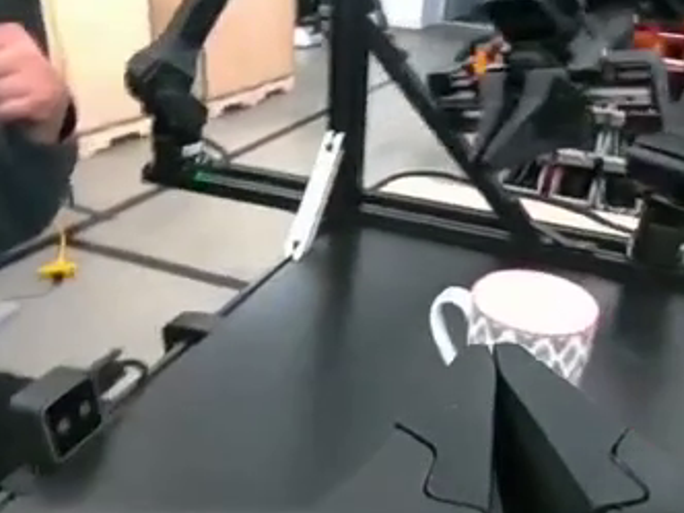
Question: How far does the spot at <670, 192> lie from the point of view of this shot?
Answer: 61.5 cm

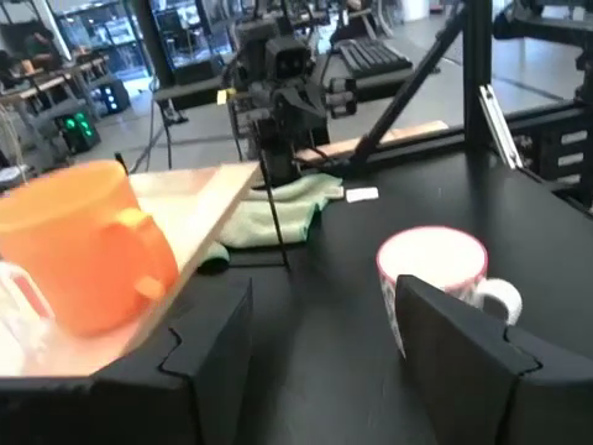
Question: How far does the spot at <586, 109> lie from the point of view of this shot?
Answer: 74.5 cm

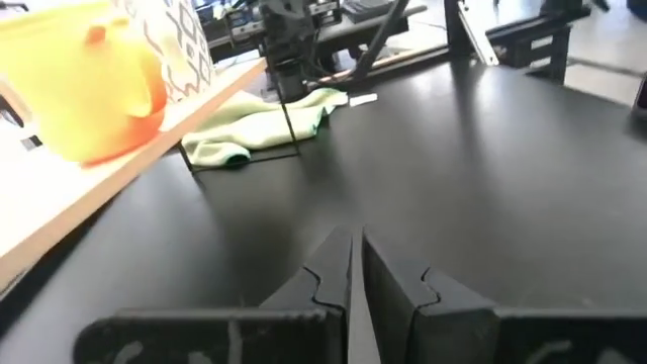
Question: How far does the spot at <50, 224> lie from the point of view of this shot?
Answer: 16.9 cm

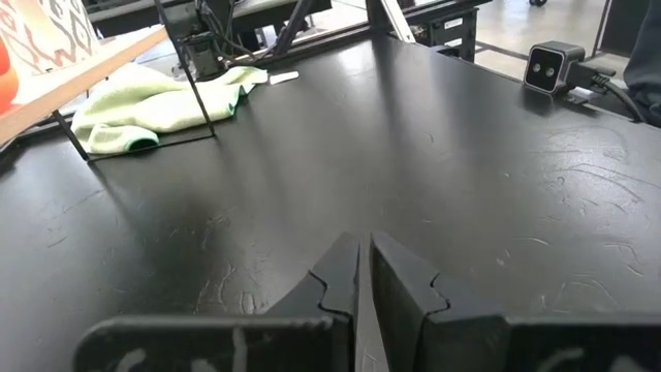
Question: How far does the spot at <56, 285> lie from the point of view of this shot?
Answer: 29.6 cm

